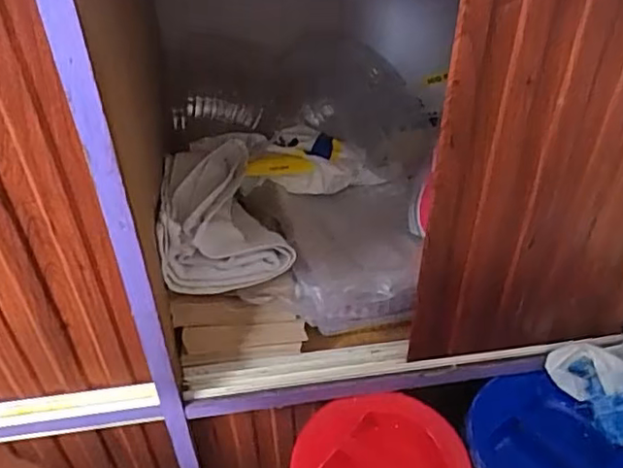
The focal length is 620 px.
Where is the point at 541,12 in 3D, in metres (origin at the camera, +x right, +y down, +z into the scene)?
(0.144, -0.139, 0.388)

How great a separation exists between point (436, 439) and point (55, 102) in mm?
437

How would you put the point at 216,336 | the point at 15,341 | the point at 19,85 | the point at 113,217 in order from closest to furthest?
1. the point at 19,85
2. the point at 113,217
3. the point at 15,341
4. the point at 216,336

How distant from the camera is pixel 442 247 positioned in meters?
0.52

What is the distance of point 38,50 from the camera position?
0.37 metres

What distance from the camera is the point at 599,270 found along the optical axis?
567 millimetres

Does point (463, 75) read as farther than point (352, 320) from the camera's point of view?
No

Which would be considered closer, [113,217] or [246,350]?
[113,217]

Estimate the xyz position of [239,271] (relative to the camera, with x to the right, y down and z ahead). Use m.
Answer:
(-0.065, 0.034, 0.557)

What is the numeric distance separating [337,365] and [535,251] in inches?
8.53

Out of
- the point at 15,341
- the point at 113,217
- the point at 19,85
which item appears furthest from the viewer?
the point at 15,341

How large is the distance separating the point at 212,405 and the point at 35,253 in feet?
0.73

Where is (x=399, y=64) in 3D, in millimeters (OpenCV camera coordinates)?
(118, -228, 834)

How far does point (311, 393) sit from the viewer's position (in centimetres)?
60.2

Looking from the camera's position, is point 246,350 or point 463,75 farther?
point 246,350

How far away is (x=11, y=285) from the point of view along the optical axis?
0.48m

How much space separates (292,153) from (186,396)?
26.8cm

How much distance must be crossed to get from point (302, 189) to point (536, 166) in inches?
10.88

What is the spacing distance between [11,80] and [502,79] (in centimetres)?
31.2

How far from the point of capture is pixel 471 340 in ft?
1.97

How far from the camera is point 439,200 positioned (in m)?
0.48

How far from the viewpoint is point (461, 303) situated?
0.57m

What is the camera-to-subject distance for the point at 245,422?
638mm
